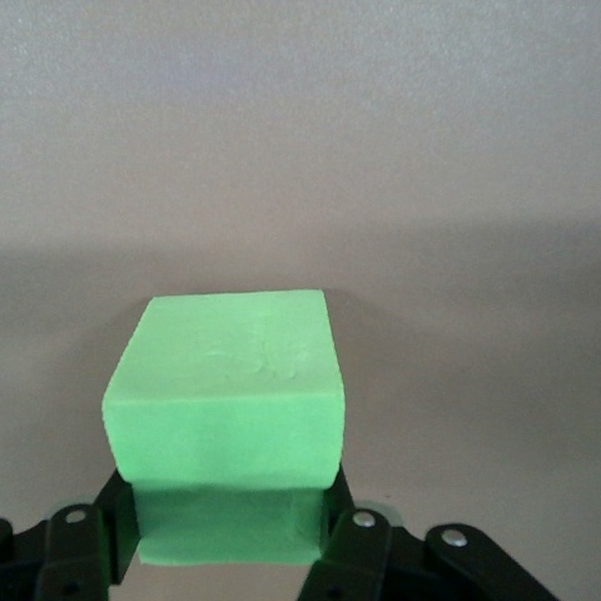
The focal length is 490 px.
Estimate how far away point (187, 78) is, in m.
0.151
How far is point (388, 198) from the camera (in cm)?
16.4
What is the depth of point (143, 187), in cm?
16.2
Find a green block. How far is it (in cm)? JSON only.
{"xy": [224, 407], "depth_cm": 11.2}
